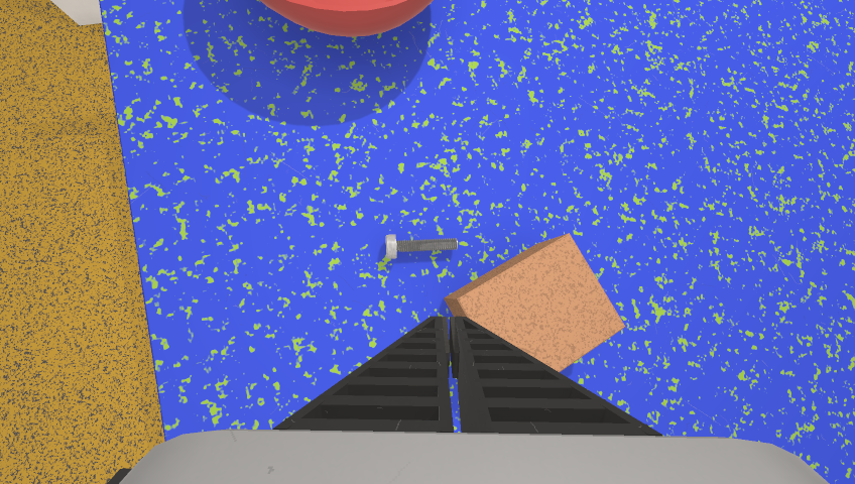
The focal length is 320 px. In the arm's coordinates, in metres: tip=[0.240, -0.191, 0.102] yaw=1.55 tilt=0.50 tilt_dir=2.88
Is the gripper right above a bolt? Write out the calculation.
Bolt: at (417, 245)
Where the gripper would land: (420, 312)
Offset right in the image ~ -0.004 m
Offset up in the image ~ 0.042 m
Image right, in the arm's axes = (cos(yaw), sin(yaw)) = (cos(1.55), sin(1.55)) = (0.021, 1.000)
Image up, in the arm's axes = (-sin(yaw), cos(yaw)) = (-1.000, 0.021)
Move = offset right * image right + offset up * image up = -0.004 * (0.021, 1.000) + 0.042 * (-1.000, 0.021) = (-0.042, -0.003) m
Goal = tip + move = (0.240, -0.191) + (-0.042, -0.003) = (0.198, -0.194) m
Length of the move = sqrt((-0.042)**2 + (-0.003)**2) = 0.042 m
Lined up (within 0.02 m)? 0.042 >= 0.02, so no
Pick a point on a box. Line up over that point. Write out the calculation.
Box: at (541, 304)
Where the gripper would land: (420, 312)
Offset right in the image ~ 0.061 m
Offset up in the image ~ 0.007 m
Image right, in the arm's axes = (cos(yaw), sin(yaw)) = (cos(1.55), sin(1.55)) = (0.021, 1.000)
Image up, in the arm's axes = (-sin(yaw), cos(yaw)) = (-1.000, 0.021)
Move = offset right * image right + offset up * image up = 0.061 * (0.021, 1.000) + 0.007 * (-1.000, 0.021) = (-0.006, 0.061) m
Goal = tip + move = (0.240, -0.191) + (-0.006, 0.061) = (0.234, -0.130) m
Length of the move = sqrt((-0.006)**2 + 0.061**2) = 0.061 m
Lined up already (within 0.02 m)? 0.061 >= 0.02, so no
